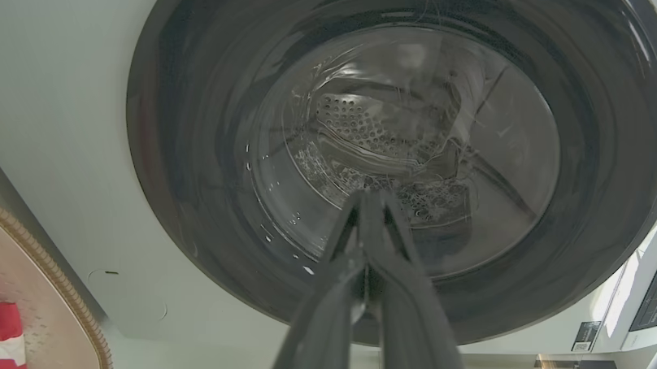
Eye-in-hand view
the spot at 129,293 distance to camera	563 mm.
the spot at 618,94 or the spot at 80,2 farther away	The spot at 80,2.
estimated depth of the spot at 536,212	384 mm.
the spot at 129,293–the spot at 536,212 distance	530 mm.
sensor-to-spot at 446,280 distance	472 mm.
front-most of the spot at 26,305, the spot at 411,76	The spot at 411,76.
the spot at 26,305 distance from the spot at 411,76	470 mm.
